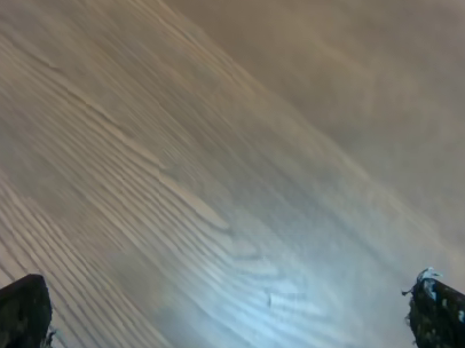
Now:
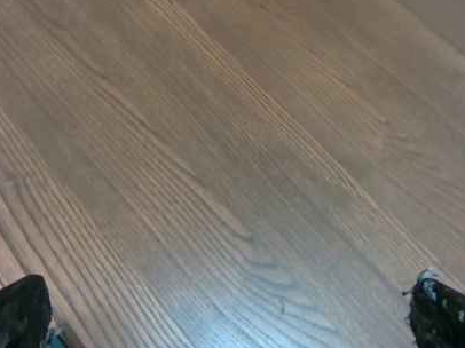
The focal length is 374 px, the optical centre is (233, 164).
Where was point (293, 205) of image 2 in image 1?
[276, 188]
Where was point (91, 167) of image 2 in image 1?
[53, 174]
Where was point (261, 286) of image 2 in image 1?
[245, 280]
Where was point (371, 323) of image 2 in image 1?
[366, 305]
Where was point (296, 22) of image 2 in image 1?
out of view
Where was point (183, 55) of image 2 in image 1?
[143, 34]
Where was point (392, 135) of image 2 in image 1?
[383, 96]
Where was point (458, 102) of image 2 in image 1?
[458, 47]
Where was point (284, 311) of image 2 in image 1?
[271, 304]
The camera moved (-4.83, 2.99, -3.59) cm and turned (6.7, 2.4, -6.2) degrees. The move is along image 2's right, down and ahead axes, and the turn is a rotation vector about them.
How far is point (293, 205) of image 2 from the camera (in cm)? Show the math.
Same point in image 1: (276, 188)
Lens distortion: small
Without the rotation = (276, 188) rotated by (-6.7, -2.4, 6.2) degrees = (255, 236)
Shift in x = 255 - 293 = -38 px
Pixels from centre = 255 - 233 = 22 px
Depth = (focal length · move right - pixels from centre · move ahead) / shift = (374 · (-4.83) - 22 · (-3.59)) / (-38) = (-1806.42 - (-78.98)) / (-38) = -1727.44 / (-38) = 45.5 cm
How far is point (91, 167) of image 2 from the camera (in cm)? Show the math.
Same point in image 1: (53, 174)
Lens distortion: small
Without the rotation = (53, 174) rotated by (-6.7, -2.4, 6.2) degrees = (30, 198)
Shift in x = 30 - 91 = -61 px
Pixels from centre = 30 - 233 = -203 px
Depth = (focal length · move right - pixels from centre · move ahead) / shift = (374 · (-4.83) - (-203) · (-3.59)) / (-61) = (-1806.42 - 728.77) / (-61) = -2535.19 / (-61) = 41.6 cm
